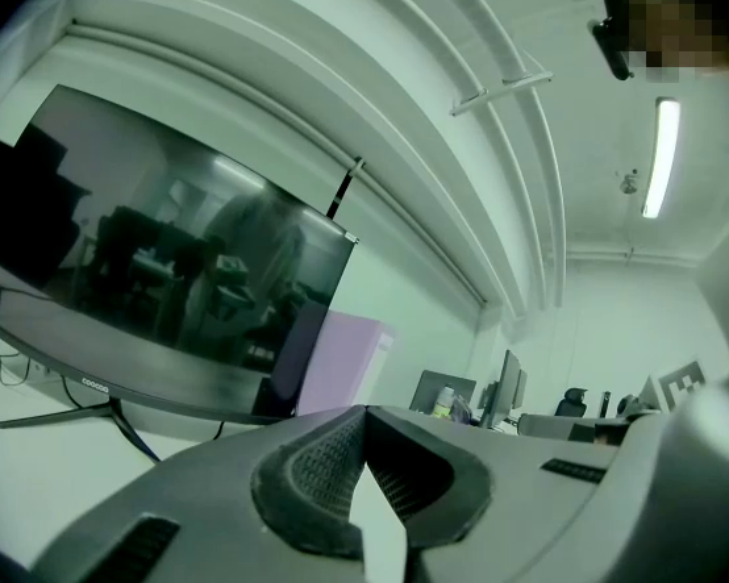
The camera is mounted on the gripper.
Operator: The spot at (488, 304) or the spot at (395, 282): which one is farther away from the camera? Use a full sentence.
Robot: From the camera's viewpoint, the farther of the spot at (488, 304) and the spot at (395, 282) is the spot at (488, 304).
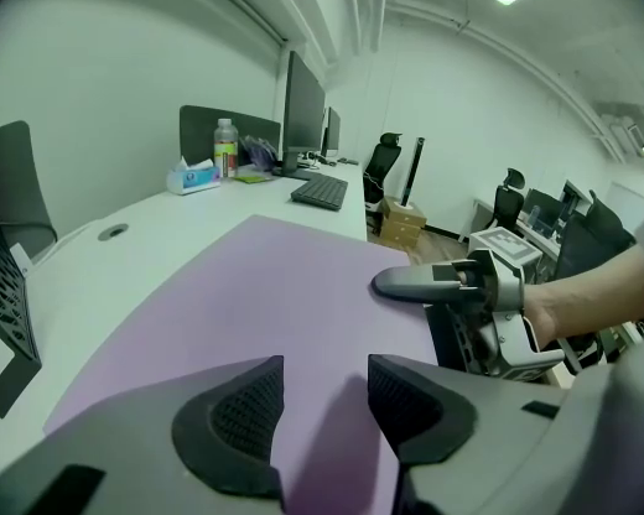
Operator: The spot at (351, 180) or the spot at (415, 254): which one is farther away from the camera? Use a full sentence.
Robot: From the camera's viewpoint, the farther of the spot at (351, 180) and the spot at (415, 254) is the spot at (415, 254).
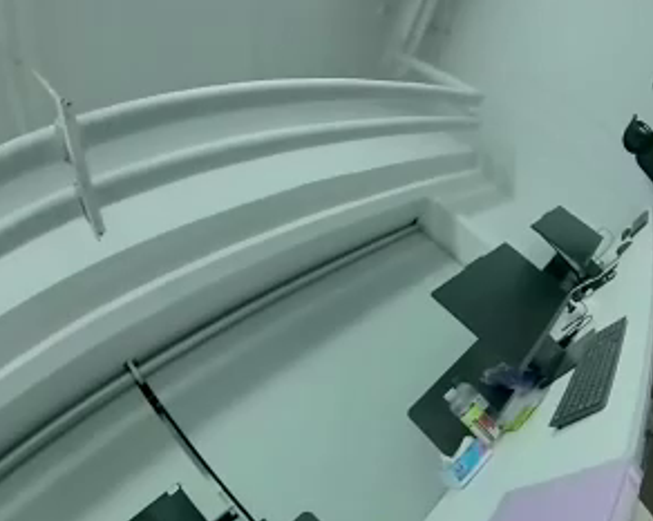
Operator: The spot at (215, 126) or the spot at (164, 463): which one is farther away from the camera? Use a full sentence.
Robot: From the camera's viewpoint, the farther of the spot at (215, 126) and the spot at (164, 463) is the spot at (215, 126).
